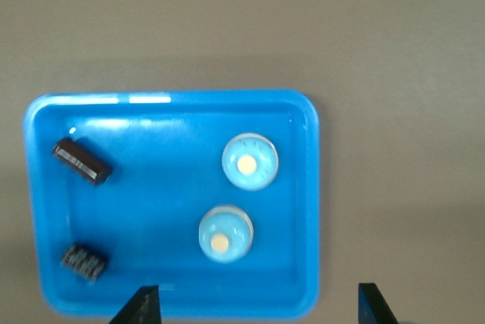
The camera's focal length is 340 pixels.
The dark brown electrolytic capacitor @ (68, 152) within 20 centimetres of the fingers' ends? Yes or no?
No.
